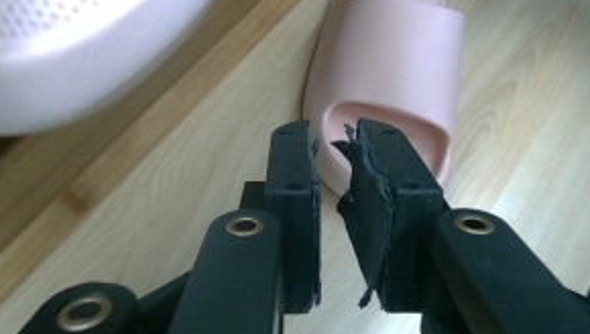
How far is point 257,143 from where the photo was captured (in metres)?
0.323

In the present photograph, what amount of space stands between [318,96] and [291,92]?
42 millimetres

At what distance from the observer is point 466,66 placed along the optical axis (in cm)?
36.0

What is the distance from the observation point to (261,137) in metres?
0.325

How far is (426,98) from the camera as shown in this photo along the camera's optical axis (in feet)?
0.901

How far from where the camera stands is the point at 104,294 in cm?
6.4

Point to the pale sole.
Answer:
[25,17]

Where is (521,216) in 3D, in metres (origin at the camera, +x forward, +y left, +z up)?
(0.313, -0.163, -0.036)

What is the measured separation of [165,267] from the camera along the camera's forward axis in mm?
286

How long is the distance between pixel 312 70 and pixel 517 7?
0.207 meters

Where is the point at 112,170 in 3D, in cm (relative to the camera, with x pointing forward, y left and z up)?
(30.2, 12.4, -0.2)

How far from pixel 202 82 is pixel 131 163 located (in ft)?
0.265

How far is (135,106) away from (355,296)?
0.205m

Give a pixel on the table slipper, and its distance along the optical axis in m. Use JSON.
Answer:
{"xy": [391, 56], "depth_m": 0.277}

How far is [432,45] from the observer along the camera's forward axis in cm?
27.4

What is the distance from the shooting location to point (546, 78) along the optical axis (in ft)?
1.186

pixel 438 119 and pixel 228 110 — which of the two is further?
pixel 228 110

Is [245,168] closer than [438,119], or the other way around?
[438,119]

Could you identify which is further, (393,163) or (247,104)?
(247,104)
